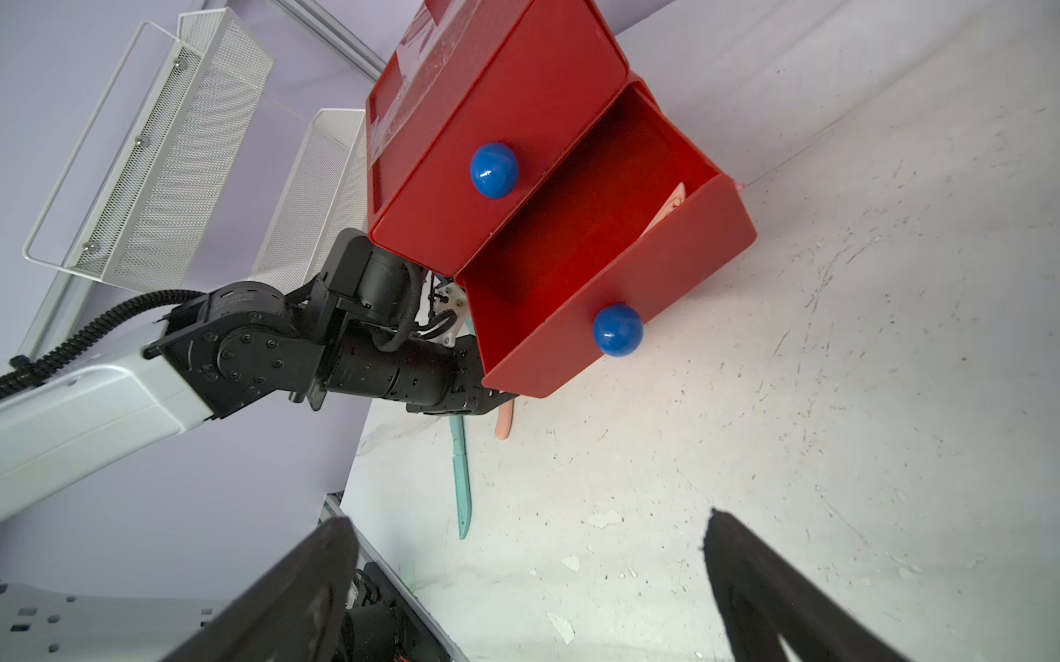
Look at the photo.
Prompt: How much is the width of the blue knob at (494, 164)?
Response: Approx. 29 mm

